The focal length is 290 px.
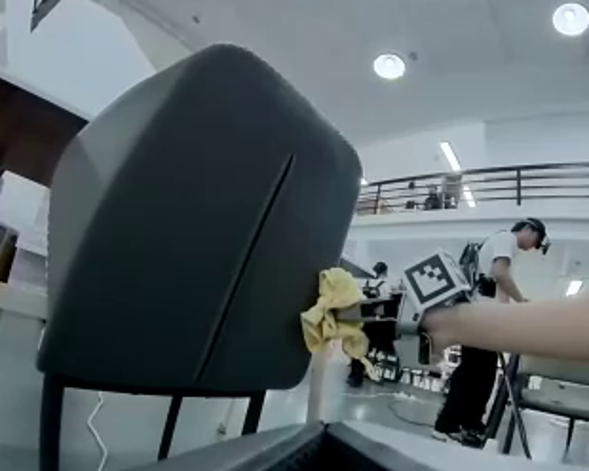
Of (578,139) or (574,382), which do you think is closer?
(574,382)

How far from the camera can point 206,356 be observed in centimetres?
34.2

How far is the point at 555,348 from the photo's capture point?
0.794 feet

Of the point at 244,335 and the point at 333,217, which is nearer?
the point at 244,335

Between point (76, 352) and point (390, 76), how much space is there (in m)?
5.560

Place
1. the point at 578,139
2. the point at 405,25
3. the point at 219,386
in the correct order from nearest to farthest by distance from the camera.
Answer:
the point at 219,386 → the point at 578,139 → the point at 405,25

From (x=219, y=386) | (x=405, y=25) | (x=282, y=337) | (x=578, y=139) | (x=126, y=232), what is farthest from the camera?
(x=405, y=25)

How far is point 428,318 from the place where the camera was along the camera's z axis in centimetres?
33.1

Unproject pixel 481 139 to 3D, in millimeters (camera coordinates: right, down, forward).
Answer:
(3591, -2015, 4944)

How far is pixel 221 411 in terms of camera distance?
1270 millimetres

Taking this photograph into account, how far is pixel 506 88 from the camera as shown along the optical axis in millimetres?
4415

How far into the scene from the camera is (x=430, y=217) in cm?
440.8

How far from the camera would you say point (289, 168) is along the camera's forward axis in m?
0.383

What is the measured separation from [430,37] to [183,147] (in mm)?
6082

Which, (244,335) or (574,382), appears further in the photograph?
(574,382)

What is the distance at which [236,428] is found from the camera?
1116mm

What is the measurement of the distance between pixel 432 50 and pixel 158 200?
6225mm

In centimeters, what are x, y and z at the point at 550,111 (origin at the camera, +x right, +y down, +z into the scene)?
(448.2, -247.6, 395.7)

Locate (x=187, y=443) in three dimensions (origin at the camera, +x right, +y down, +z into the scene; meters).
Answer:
(-0.436, 0.777, 0.899)

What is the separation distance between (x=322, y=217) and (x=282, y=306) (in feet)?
0.485

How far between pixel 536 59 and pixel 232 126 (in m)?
6.111

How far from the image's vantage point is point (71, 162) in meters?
0.283

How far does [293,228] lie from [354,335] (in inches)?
6.93
